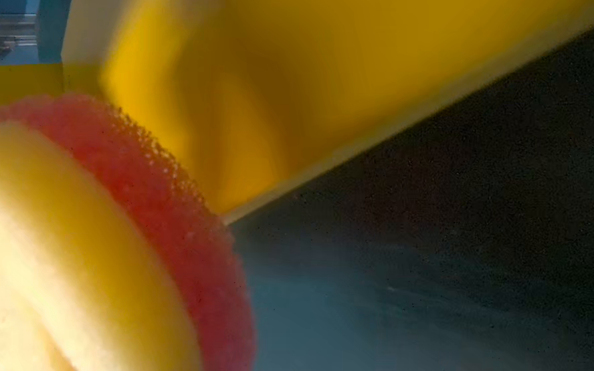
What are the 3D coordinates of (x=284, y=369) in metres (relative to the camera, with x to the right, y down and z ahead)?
(-0.006, 0.060, 0.166)

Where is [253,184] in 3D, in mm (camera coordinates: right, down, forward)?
(-15, -1, 149)

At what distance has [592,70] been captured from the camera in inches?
3.42

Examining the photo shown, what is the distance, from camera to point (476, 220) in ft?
0.345

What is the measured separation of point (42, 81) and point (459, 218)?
369 mm

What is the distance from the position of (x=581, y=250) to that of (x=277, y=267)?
8.9cm

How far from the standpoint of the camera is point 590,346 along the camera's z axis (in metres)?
0.094

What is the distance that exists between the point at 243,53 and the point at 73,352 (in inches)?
3.94

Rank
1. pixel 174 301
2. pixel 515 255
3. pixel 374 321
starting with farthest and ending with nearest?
pixel 374 321, pixel 515 255, pixel 174 301

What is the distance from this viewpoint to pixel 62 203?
0.072 meters

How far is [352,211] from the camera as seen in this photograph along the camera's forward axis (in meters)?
0.130

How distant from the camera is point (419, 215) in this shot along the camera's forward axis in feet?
0.378

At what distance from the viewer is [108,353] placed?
0.069 m

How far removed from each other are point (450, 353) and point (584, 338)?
0.027m

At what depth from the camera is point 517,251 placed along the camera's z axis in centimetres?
10.0

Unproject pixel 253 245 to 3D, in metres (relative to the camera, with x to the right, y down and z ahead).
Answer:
(-0.018, 0.021, 0.171)

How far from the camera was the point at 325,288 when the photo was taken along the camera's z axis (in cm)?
14.4

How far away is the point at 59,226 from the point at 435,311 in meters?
0.085

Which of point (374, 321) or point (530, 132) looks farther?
point (374, 321)

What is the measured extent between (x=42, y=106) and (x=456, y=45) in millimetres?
83

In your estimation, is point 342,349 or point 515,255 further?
point 342,349

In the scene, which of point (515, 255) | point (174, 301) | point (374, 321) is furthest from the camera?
point (374, 321)

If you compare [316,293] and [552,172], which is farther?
[316,293]
